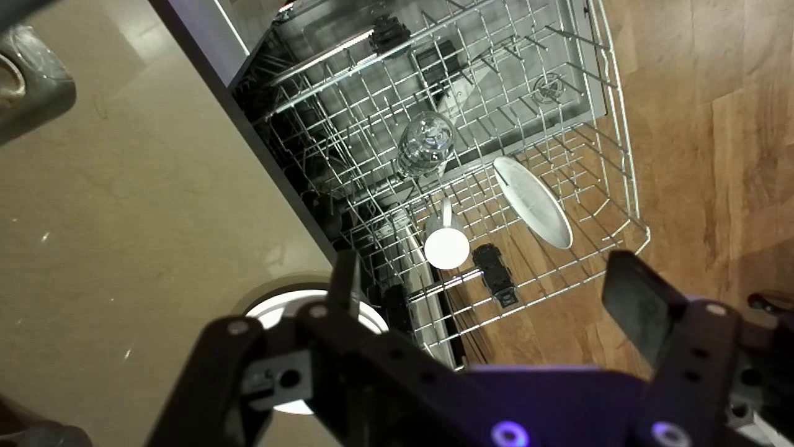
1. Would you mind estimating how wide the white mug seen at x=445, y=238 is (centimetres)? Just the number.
7.4
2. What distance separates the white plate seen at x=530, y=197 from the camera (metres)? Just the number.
0.808
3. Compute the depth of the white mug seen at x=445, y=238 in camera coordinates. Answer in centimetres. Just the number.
81.0
